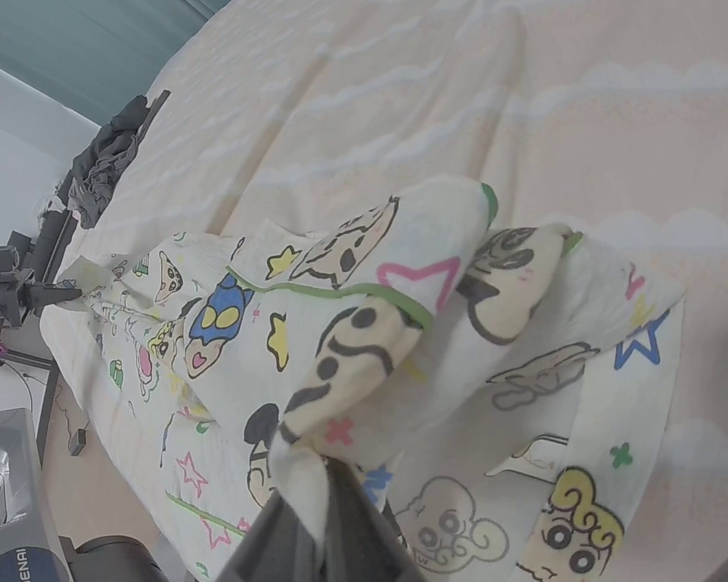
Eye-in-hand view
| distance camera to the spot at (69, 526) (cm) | 110.4 |
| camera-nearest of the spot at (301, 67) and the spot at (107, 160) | spot at (301, 67) |
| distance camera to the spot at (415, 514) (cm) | 11.8 |
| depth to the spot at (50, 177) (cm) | 163.5 |
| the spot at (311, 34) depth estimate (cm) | 31.4 |
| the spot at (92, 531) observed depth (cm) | 98.3 |
